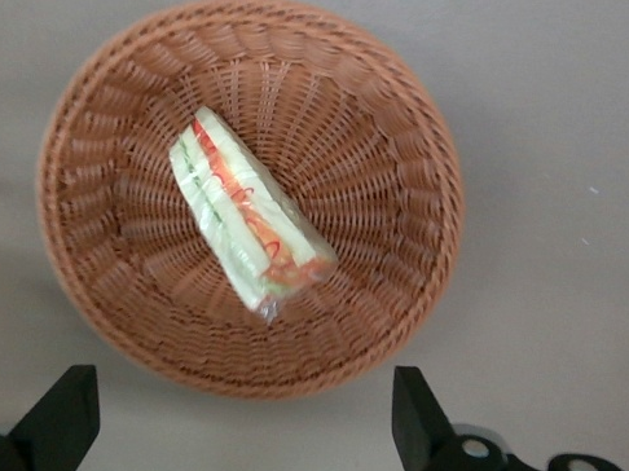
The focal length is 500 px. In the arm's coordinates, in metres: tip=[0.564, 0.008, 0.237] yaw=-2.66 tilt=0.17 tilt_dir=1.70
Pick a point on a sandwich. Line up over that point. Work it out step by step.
Sandwich: pixel (249, 216)
Where the gripper would land: (277, 228)
Gap right in the picture ≈ -0.018 m
Gap up in the picture ≈ 0.003 m
Picture right, in the arm's axes = (cos(yaw), sin(yaw)) = (cos(-2.66), sin(-2.66)) = (-0.886, -0.463)
Picture up, in the arm's axes = (-sin(yaw), cos(yaw)) = (0.463, -0.886)
Move = gap right × picture right + gap up × picture up = -0.018 × (-0.886, -0.463) + 0.003 × (0.463, -0.886) = (0.017, 0.006) m
New position = tip + move = (0.564, 0.008) + (0.017, 0.006) = (0.581, 0.014) m
Length of the move = √(0.017² + 0.006²) = 0.018 m
Lined up before moving (within 0.02 m)? 0.018 < 0.02, so yes
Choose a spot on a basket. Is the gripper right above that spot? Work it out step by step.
Basket: pixel (130, 321)
Where the gripper would land: (277, 228)
Gap right in the picture ≈ -0.124 m
Gap up in the picture ≈ -0.105 m
Picture right, in the arm's axes = (cos(yaw), sin(yaw)) = (cos(-2.66), sin(-2.66)) = (-0.886, -0.463)
Picture up, in the arm's axes = (-sin(yaw), cos(yaw)) = (0.463, -0.886)
Move = gap right × picture right + gap up × picture up = -0.124 × (-0.886, -0.463) + (-0.105) × (0.463, -0.886) = (0.061, 0.150) m
New position = tip + move = (0.564, 0.008) + (0.061, 0.150) = (0.625, 0.158) m
Length of the move = √(0.061² + 0.150²) = 0.162 m
Lined up (within 0.02 m)? 0.162 ≥ 0.02, so no
